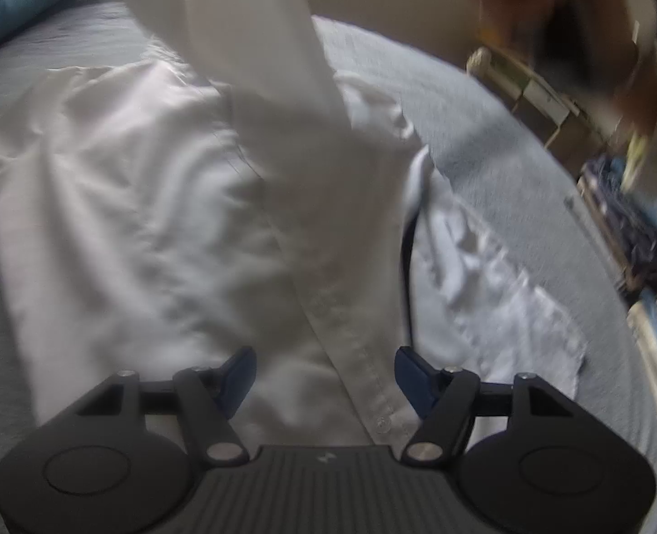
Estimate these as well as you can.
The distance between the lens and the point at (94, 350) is 13.7 cm.
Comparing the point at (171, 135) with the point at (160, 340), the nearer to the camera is the point at (160, 340).
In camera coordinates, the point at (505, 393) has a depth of 8.3 cm.
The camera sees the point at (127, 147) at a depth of 21.2 cm.
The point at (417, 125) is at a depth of 44.3 cm.
